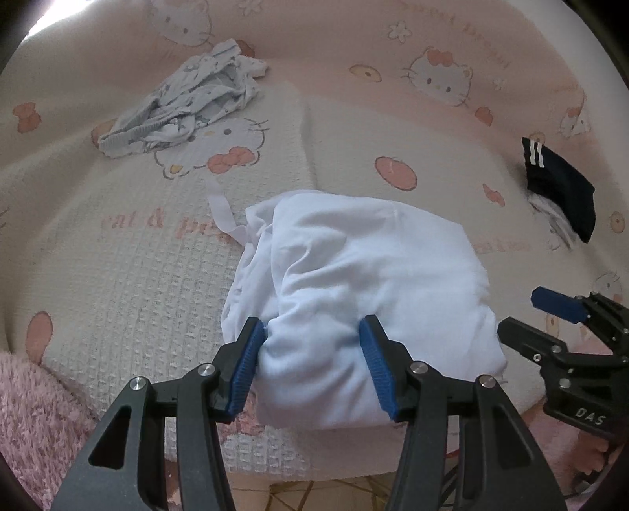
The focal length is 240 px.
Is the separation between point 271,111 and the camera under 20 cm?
No
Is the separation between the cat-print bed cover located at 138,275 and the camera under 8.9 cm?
No
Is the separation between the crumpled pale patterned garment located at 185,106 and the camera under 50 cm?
Yes
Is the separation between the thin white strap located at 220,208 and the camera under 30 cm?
Yes
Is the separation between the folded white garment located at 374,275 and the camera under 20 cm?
Yes
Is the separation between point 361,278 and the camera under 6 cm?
No
